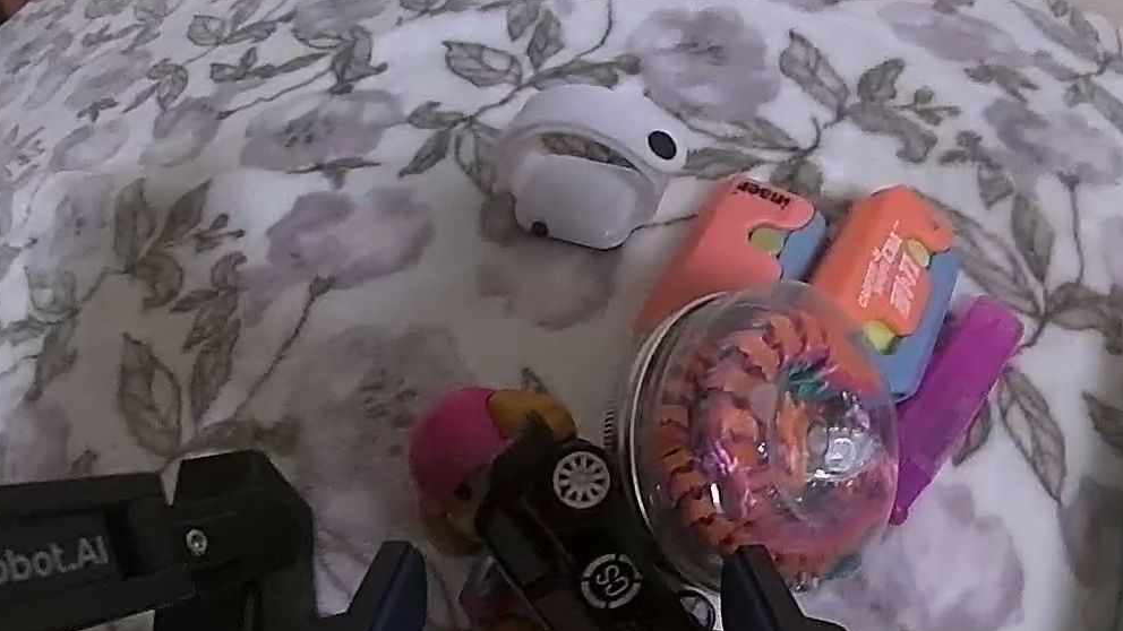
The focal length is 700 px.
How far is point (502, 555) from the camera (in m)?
0.12
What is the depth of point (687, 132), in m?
0.24
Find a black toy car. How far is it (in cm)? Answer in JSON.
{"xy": [563, 528], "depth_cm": 12.1}
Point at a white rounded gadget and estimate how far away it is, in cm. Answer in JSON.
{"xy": [568, 197], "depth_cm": 22.1}
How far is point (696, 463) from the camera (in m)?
0.13
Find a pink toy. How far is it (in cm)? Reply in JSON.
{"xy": [978, 339], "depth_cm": 18.1}
